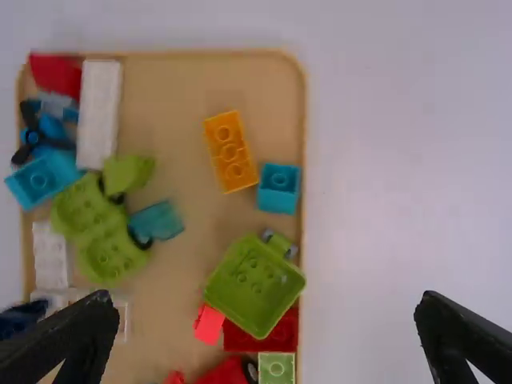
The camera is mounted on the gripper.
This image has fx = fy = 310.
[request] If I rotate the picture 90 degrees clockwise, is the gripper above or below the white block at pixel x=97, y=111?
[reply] below
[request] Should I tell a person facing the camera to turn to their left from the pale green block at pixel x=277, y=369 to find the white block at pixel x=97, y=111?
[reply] no
